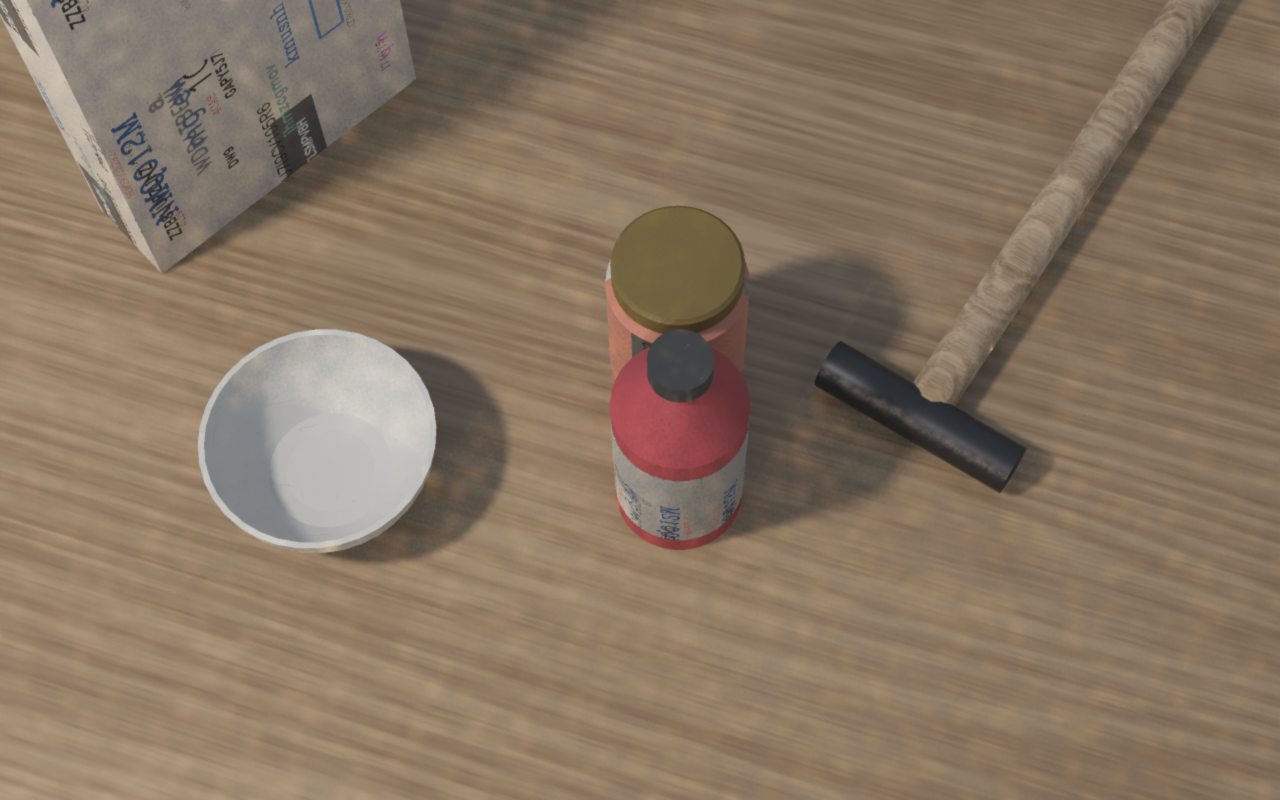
1. Estimate the distance between the camera and the hammer at (1013, 274). Use millimeters.
Looks like 1053 millimetres.
2. Estimate the distance between the camera and pixel (670, 317). Use millimeters.
942 millimetres from the camera.
3. What's the depth of pixel (237, 406) in this frame, in millimeters?
It's 1022 millimetres away.
4. is the camera less than 410 millimetres away from the jar at (676, 284)
True or false?
False
5. From the viewpoint of this shot, is the bottle at (679, 441) under 630 millimetres away? True or false?
False
6. Find the distance between the bowl at (317, 440) and the camera. Use millimeters.
Approximately 1043 millimetres.
7. Along the viewing direction, how far away is pixel (742, 344), in millimeters?
I'd say 1006 millimetres.
